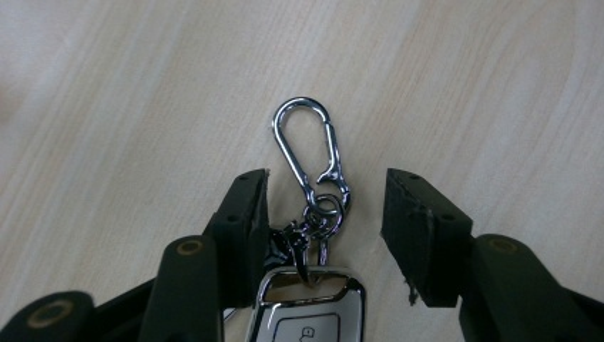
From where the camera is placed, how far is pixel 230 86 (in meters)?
0.12

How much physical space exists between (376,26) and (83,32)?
11.7cm

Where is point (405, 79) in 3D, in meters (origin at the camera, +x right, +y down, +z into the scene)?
(0.039, -0.035, 0.117)

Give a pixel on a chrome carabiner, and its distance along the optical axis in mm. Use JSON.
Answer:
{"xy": [306, 143], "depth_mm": 118}

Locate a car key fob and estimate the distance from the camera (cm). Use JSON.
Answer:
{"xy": [309, 308], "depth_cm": 9.9}

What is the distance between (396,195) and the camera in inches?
3.44

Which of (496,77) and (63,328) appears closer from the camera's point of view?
(63,328)

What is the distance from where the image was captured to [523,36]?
11.5 centimetres

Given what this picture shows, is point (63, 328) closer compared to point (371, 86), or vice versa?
point (63, 328)

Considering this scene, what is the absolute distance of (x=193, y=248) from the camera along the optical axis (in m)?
0.07

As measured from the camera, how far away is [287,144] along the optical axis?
117 millimetres

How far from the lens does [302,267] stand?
105mm

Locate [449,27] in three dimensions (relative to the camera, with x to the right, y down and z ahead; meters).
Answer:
(0.056, -0.054, 0.116)

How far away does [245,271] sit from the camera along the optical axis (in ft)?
0.23

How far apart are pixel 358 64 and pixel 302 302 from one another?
0.288ft

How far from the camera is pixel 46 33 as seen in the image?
124mm

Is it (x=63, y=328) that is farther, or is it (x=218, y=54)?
(x=218, y=54)

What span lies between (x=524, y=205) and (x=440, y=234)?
2.73 inches

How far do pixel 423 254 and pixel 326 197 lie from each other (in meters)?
0.05
